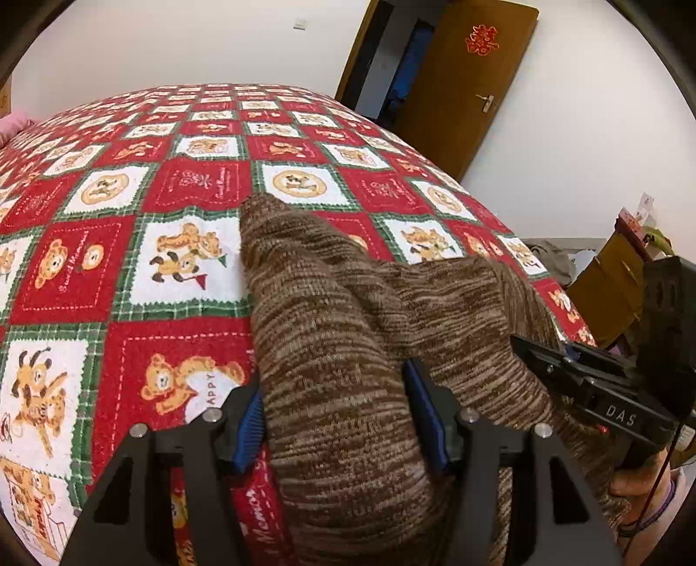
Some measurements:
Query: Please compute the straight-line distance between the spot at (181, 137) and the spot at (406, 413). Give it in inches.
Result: 16.7 inches or so.
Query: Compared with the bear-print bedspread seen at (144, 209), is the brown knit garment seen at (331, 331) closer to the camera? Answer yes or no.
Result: Yes
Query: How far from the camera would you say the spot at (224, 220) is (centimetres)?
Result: Close to 18.5 centimetres.
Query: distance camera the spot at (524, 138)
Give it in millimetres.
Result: It's about 1302 millimetres away.
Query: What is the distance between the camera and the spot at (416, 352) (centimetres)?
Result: I'd say 13.6 centimetres.
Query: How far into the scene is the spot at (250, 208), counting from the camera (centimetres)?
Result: The camera is 15.3 centimetres from the spot at (250, 208).
